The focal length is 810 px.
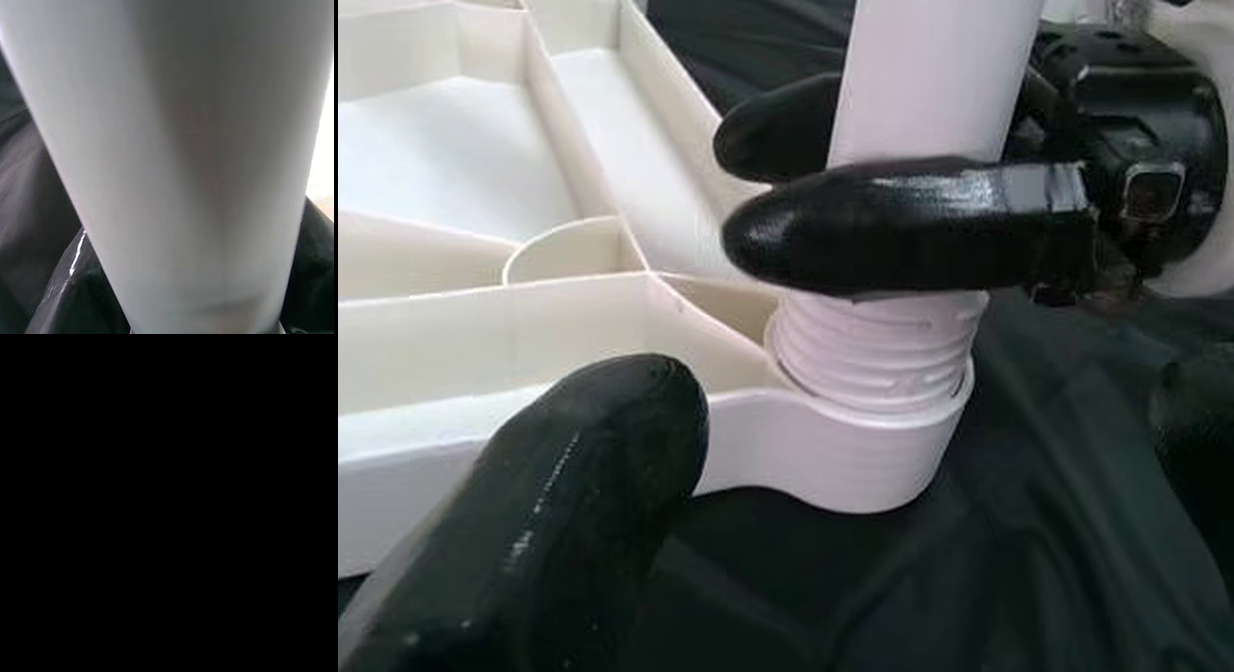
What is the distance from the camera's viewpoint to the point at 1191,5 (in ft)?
0.500

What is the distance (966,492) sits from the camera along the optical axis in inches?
8.24

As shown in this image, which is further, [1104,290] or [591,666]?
[1104,290]

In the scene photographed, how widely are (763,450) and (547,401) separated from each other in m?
0.121

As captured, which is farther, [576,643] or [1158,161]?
[1158,161]

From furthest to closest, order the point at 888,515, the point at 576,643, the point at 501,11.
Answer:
the point at 501,11, the point at 888,515, the point at 576,643

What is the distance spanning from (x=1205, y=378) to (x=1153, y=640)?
11.6 centimetres

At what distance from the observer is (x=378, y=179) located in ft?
0.911

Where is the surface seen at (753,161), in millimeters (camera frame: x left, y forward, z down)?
(8, 201, -43)

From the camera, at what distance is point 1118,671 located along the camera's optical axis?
0.170 metres

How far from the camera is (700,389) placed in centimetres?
9.8

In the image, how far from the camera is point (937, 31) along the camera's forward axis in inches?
5.48

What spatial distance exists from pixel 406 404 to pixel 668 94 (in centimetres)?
20.1

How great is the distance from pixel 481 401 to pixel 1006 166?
0.120 meters

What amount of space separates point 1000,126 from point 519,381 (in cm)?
11.6

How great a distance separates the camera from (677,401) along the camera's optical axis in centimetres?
9.1

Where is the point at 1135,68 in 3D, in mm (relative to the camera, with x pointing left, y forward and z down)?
(-68, 151, -52)

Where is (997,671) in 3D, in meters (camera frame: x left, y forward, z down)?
(-0.045, 0.169, 0.071)

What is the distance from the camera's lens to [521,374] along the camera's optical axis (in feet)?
0.602

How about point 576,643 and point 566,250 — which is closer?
point 576,643

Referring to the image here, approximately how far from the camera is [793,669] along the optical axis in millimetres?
167

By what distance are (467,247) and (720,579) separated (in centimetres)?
10.4

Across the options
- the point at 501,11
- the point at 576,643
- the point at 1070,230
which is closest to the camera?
the point at 576,643
